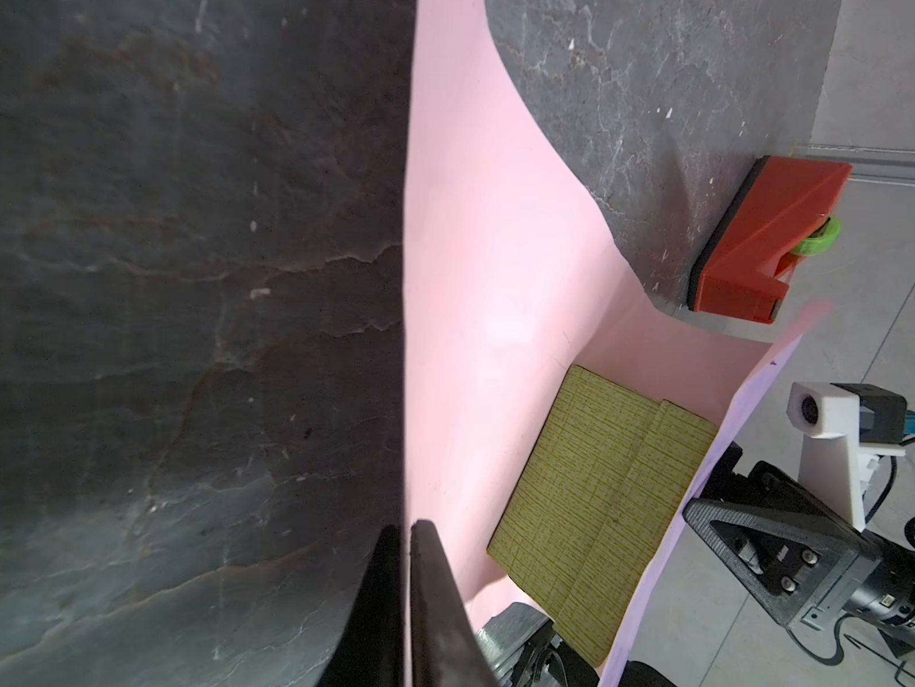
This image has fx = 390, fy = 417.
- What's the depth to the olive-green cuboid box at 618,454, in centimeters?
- It's 20.6 centimeters away.
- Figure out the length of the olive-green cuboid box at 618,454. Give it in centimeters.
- Probably 12.2 centimeters.
